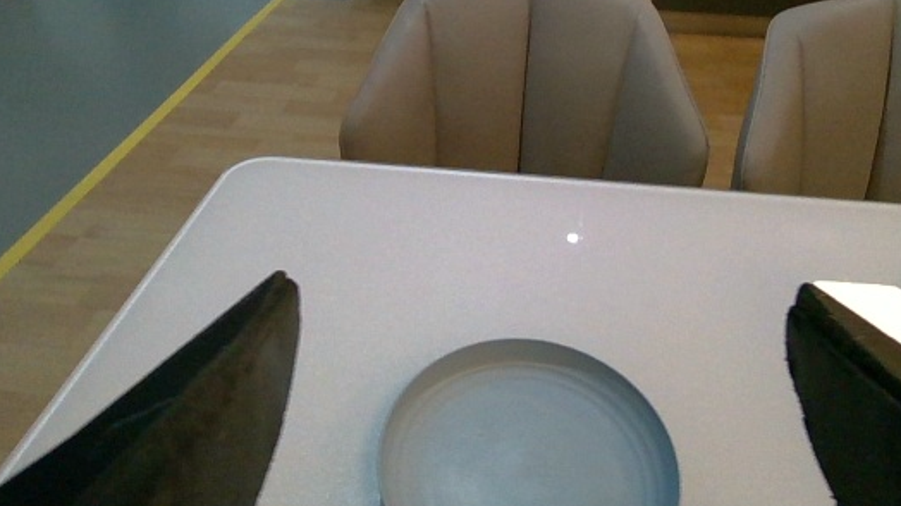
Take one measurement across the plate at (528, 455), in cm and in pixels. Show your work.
Real span ≈ 20.1 cm
Edge pixels: (380, 449), (673, 449)
Span in pixels = 673 - 380 = 293 px
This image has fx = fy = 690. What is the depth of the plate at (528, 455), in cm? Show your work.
Depth = focal length × real span / span in pixels = 690 × 20.1 / 293 = 47.3 cm
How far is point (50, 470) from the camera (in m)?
0.06
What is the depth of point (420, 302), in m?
0.63
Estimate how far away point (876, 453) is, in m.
0.08
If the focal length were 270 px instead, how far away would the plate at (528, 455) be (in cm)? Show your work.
Depth = focal length × real span / span in pixels = 270 × 20.1 / 293 = 18.5 cm
